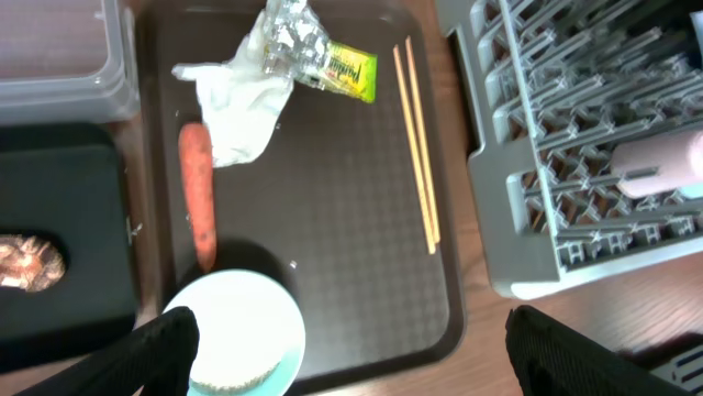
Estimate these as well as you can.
In this image, is the carrot at (193, 139) less than 0.1 m from the tips of the fingers? (Y/N)
N.
In this image, is the white napkin at (243, 94) less than 0.8 m from the tips of the fingers? (Y/N)
Y.
In this image, is the black tray at (62, 202) less than 0.1 m from the tips of the fingers? (Y/N)
N.
